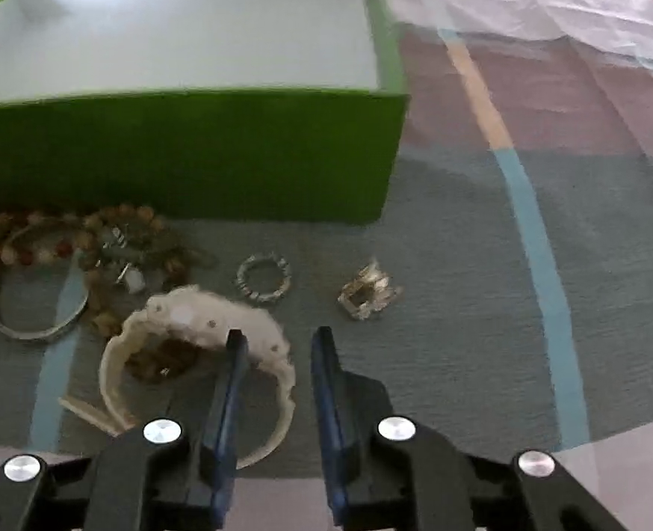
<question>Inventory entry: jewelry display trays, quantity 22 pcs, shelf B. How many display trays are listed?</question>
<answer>The entry lists 22 pcs of jewelry display trays.</answer>
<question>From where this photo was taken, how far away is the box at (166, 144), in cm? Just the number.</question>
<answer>15.8</answer>
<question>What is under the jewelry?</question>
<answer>A striped cloth with grey, blue and pinkish areas is under the jewelry.</answer>
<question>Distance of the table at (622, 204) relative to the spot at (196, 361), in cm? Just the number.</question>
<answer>23.8</answer>
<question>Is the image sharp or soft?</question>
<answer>The image looks somewhat soft and blurry.</answer>
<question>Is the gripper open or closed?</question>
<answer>The gripper is open, with a gap between its two fingers.</answer>
